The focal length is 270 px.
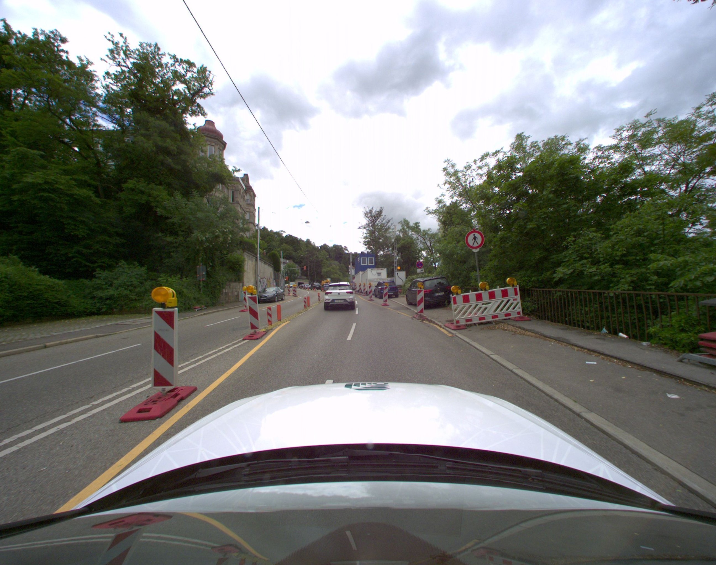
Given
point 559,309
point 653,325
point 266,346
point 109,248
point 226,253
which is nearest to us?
point 653,325

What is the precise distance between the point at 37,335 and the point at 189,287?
28.1ft

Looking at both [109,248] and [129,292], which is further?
[109,248]

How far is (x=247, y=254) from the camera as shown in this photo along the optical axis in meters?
26.6

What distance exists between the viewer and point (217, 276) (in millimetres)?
20541

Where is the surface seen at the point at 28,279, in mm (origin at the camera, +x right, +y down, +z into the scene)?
(-16239, -77, 13001)

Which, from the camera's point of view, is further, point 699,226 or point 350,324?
point 350,324

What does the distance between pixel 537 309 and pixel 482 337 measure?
3121 millimetres

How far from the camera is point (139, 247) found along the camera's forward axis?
21.5 meters

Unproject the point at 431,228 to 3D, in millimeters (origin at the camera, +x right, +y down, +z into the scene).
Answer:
(8182, -6186, 32151)

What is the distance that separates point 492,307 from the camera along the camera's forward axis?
1100cm

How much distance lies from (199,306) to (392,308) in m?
12.5

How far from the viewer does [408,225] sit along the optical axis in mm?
33300

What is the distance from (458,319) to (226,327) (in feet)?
27.5

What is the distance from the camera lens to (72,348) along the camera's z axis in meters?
7.79

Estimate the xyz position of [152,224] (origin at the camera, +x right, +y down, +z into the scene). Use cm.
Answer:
(-1619, -429, 2060)

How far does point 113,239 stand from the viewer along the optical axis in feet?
68.6

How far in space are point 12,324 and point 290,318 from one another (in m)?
12.8

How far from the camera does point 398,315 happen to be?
12140mm

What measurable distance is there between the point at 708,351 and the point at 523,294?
5642 millimetres

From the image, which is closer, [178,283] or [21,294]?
[21,294]

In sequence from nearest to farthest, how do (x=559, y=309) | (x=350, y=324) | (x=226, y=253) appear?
(x=559, y=309) → (x=350, y=324) → (x=226, y=253)

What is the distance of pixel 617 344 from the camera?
16.0 feet
